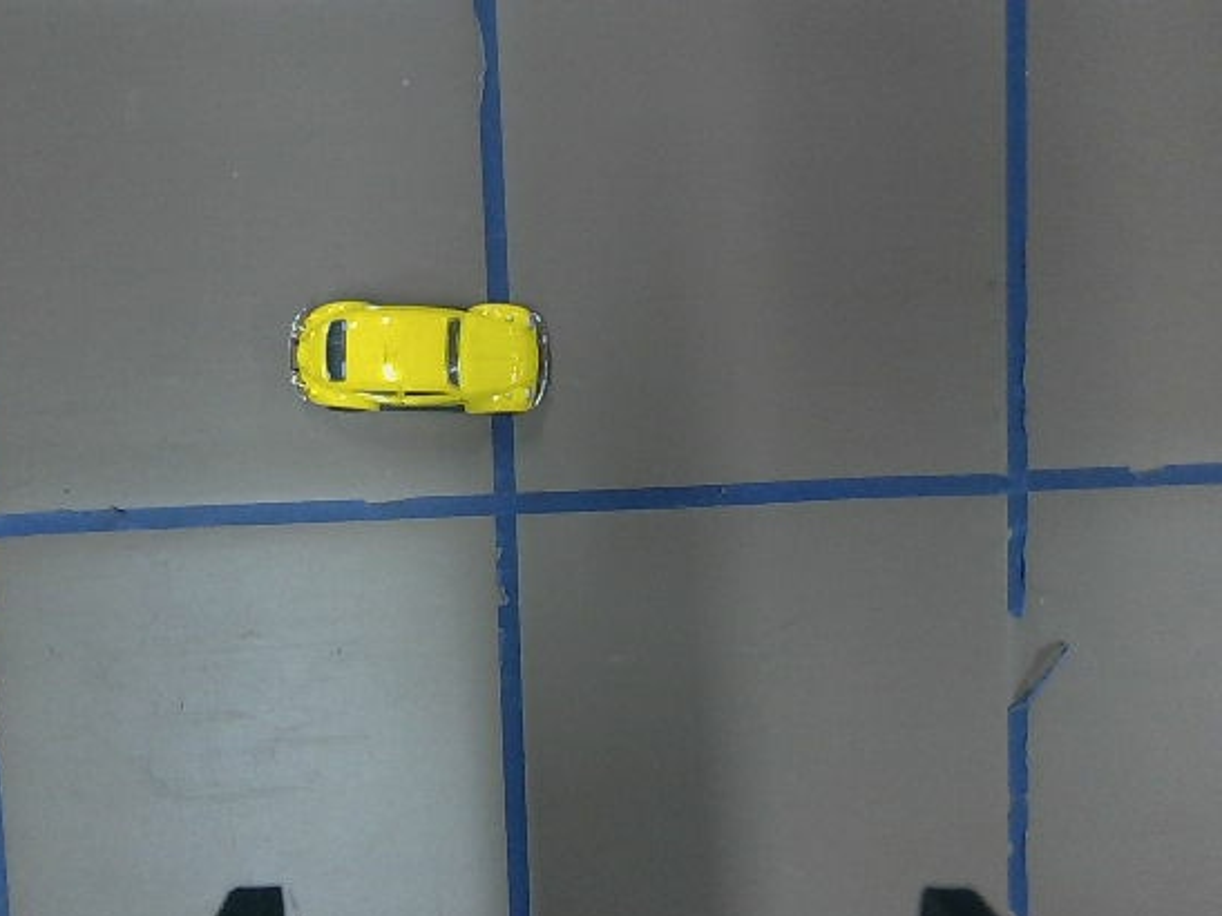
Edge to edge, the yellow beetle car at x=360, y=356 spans 43 millimetres.
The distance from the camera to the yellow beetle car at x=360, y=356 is 440 millimetres.
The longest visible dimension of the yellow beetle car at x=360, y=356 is 113 millimetres.
